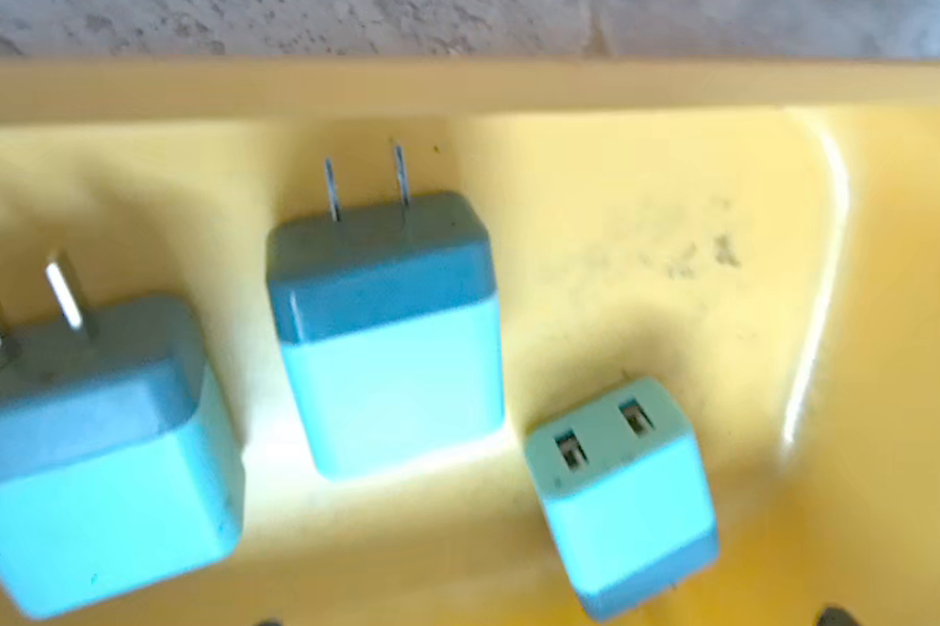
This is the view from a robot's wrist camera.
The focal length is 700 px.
Which direction, right or left, would a camera pan that heads toward the yellow tray located at x=836, y=245? Answer: right
Where would you grab the blue box located at x=613, y=463, its right or left side, to pull it out toward the nearest side edge of the image? Answer: right
